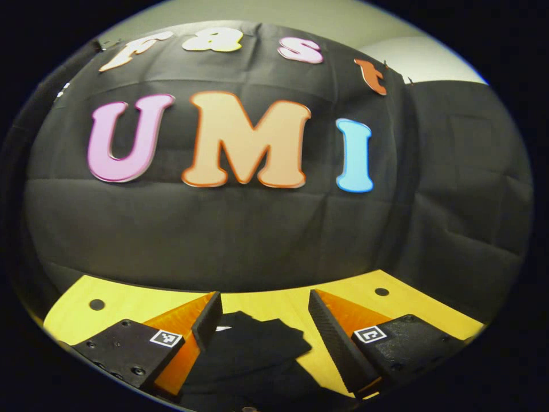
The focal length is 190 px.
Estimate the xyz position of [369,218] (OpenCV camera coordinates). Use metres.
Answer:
(0.331, 0.047, 0.567)

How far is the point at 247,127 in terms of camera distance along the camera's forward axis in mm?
432

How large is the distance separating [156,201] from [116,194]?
134 millimetres

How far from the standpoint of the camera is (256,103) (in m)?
0.43

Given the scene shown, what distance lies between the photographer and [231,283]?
45.7 cm

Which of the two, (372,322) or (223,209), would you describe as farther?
(223,209)

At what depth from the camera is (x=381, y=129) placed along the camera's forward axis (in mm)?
543

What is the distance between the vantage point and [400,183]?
23.01 inches

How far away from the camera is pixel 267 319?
0.35 m

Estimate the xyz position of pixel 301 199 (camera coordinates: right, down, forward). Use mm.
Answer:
(74, -20, 488)

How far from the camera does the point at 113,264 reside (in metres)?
0.35

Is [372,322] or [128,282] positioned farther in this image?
[128,282]

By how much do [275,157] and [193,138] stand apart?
22.1 centimetres

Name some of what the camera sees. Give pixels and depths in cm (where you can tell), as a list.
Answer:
- black garment (251,352)
- tabletop (124,302): 27.2 cm

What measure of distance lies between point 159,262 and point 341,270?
573 mm

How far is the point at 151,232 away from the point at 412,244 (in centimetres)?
89.5

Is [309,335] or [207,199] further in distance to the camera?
[207,199]

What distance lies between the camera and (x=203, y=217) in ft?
1.40
